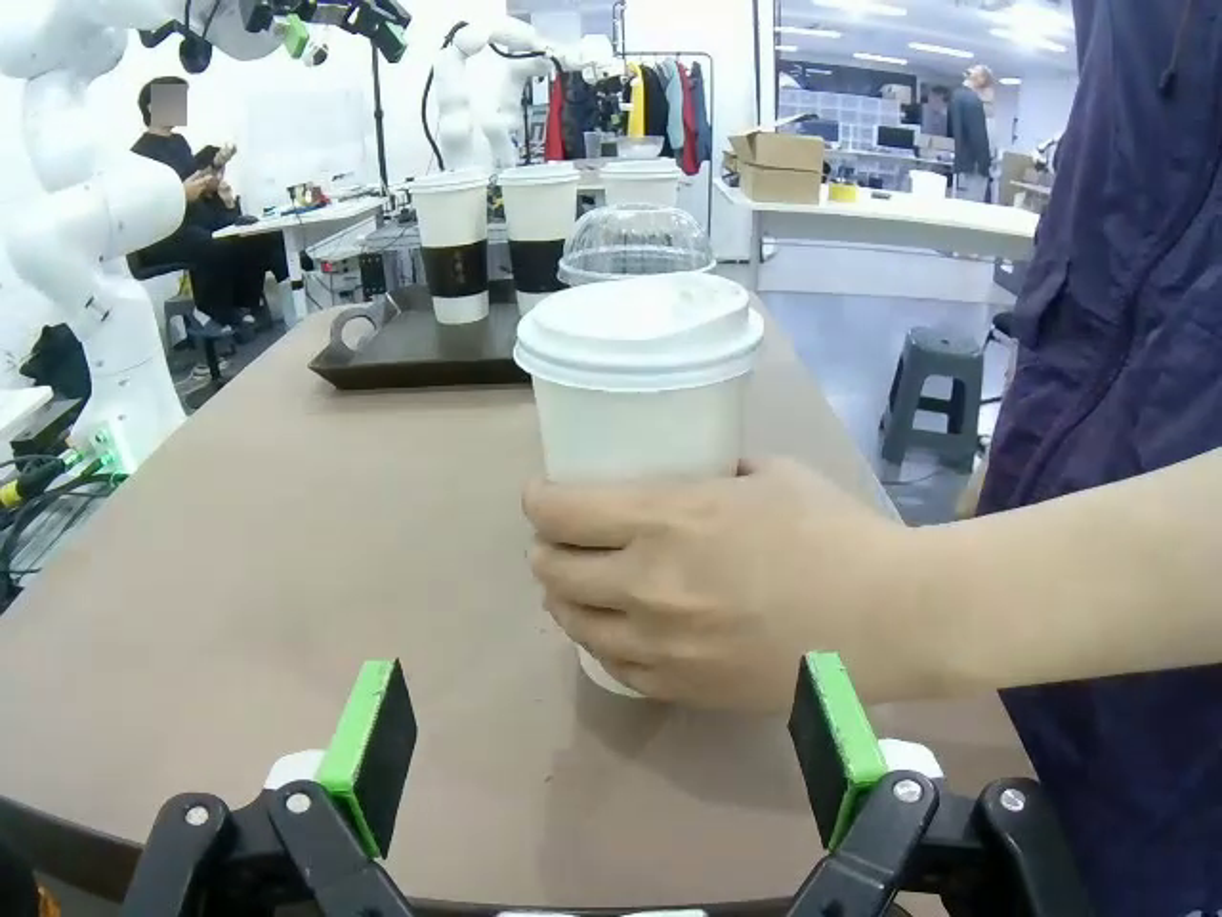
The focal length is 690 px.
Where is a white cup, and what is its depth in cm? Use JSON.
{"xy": [638, 363], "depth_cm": 20.5}
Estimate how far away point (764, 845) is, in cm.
22.7
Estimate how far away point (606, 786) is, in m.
0.254
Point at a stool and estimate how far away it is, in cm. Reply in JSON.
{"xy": [930, 354], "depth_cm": 206.1}
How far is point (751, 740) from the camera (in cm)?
27.1
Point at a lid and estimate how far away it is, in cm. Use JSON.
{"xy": [673, 333], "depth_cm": 20.6}
